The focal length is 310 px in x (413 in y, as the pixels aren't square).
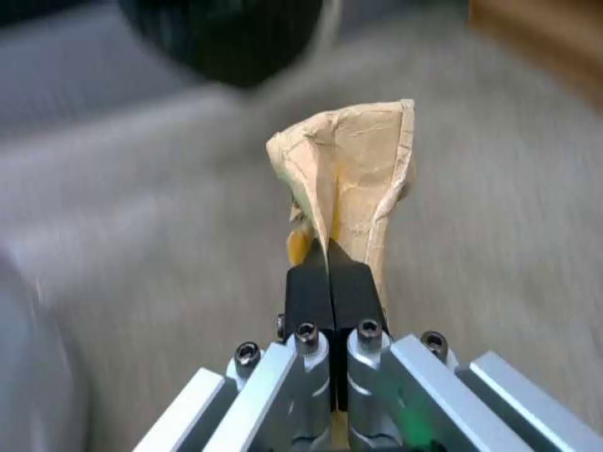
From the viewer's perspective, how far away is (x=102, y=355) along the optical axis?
15.90 inches

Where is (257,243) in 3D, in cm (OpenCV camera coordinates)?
(-6.8, 2.5, 48.8)

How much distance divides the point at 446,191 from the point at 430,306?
0.590 feet

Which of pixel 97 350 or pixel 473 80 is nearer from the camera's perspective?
pixel 97 350

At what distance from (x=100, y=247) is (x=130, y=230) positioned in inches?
2.02

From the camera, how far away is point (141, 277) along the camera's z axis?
19.07 inches

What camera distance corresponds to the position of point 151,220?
0.572m

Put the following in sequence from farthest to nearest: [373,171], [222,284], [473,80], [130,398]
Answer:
[473,80]
[222,284]
[130,398]
[373,171]

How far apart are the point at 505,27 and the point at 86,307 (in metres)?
0.919

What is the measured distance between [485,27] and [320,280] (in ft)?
2.773

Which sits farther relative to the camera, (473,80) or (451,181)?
(473,80)

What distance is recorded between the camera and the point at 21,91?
0.750 metres

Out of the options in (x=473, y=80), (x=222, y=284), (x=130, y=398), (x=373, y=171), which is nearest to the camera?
(x=373, y=171)

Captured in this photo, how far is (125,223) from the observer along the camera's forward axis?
0.576 m

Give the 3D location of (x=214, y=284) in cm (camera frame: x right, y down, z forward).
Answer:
(-12.5, 6.7, 45.0)

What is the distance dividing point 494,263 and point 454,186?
0.435ft

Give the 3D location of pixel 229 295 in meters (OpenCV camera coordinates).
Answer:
(-0.099, 0.076, 0.432)

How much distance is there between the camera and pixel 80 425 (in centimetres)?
34.4

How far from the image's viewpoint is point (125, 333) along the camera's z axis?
0.421 metres

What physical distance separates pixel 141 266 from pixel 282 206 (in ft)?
0.785

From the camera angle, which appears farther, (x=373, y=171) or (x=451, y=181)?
(x=451, y=181)

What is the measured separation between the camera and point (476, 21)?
75.7 centimetres

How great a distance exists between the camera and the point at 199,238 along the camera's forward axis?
0.520 metres
